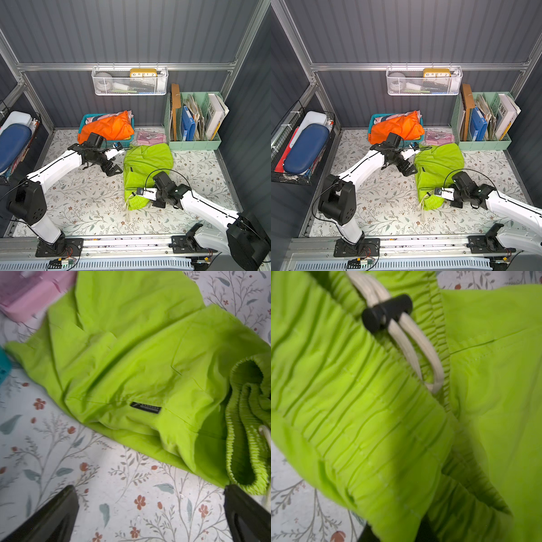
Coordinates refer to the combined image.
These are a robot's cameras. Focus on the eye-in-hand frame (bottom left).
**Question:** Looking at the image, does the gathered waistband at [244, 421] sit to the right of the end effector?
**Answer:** Yes

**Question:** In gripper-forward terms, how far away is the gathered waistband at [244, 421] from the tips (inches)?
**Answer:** 4.3

